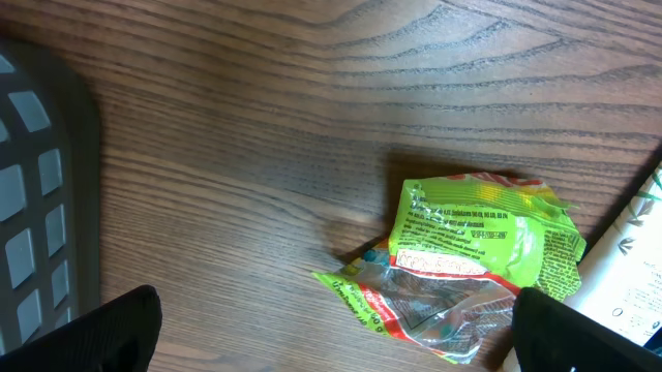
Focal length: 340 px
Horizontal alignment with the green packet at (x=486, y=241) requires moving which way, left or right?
right

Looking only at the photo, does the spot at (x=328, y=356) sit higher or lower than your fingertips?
lower

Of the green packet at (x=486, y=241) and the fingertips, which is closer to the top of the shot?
the green packet at (x=486, y=241)

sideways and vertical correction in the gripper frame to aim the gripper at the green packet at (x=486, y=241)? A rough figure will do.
right: 7 cm, down: 2 cm

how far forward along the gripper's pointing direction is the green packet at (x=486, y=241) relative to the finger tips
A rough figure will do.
6 cm

